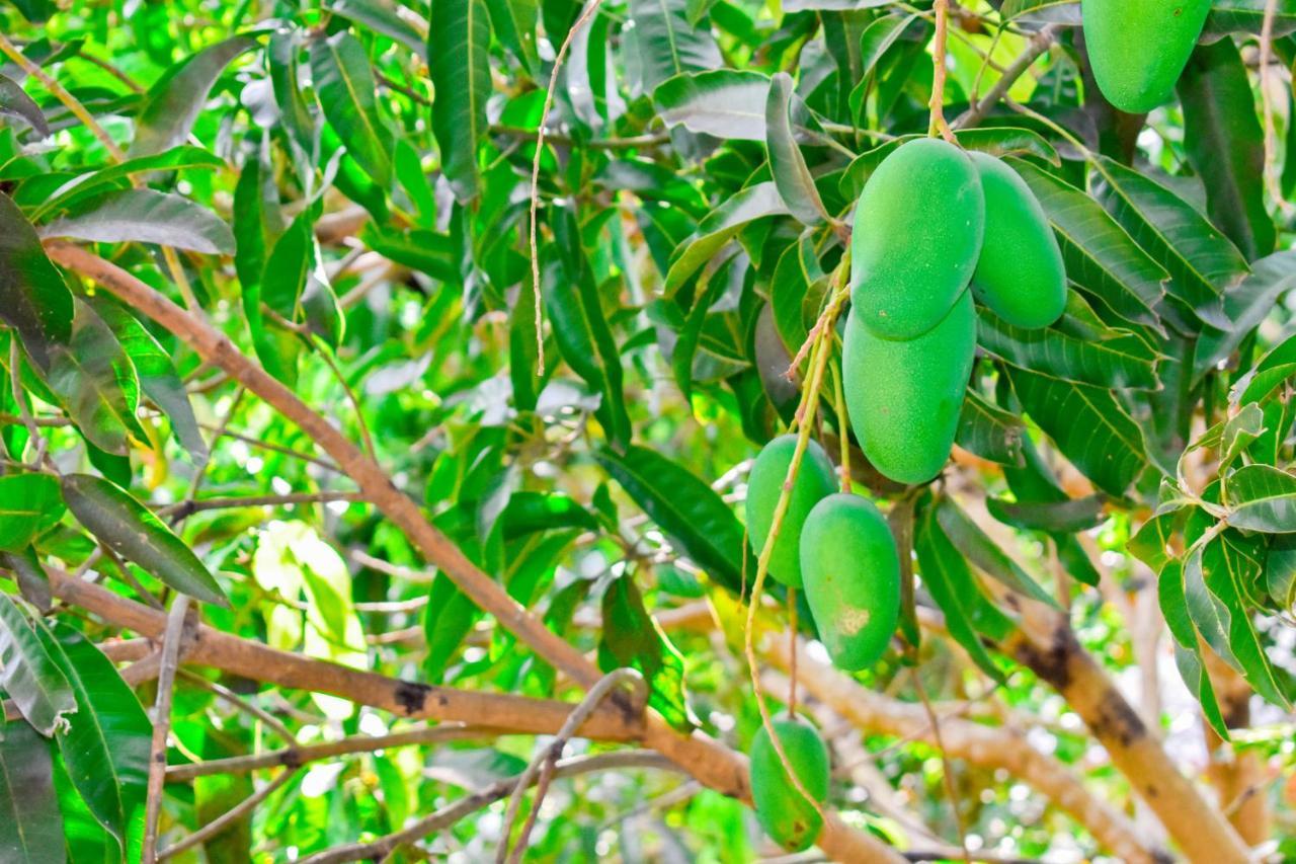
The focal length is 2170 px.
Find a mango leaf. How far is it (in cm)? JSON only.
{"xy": [101, 732], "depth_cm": 119.2}
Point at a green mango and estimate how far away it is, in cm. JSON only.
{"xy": [915, 239], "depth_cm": 92.2}
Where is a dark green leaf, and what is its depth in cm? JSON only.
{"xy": [1227, 146], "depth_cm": 135.1}
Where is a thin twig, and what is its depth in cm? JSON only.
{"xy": [162, 724], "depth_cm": 113.9}
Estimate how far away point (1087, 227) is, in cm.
116.4
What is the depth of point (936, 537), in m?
1.560
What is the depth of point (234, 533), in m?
1.720
